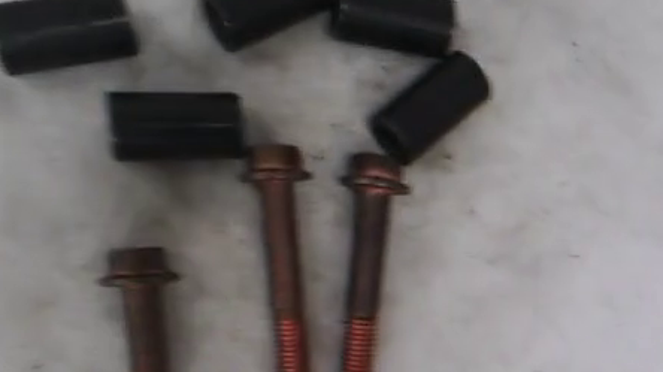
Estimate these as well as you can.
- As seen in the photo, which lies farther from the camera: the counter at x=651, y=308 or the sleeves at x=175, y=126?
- The counter, it's more distant.
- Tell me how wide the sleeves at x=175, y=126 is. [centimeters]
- Something like 1.7cm.
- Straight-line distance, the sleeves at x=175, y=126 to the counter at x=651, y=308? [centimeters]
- My estimate is 16.0cm.
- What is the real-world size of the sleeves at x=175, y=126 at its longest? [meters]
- around 0.033m
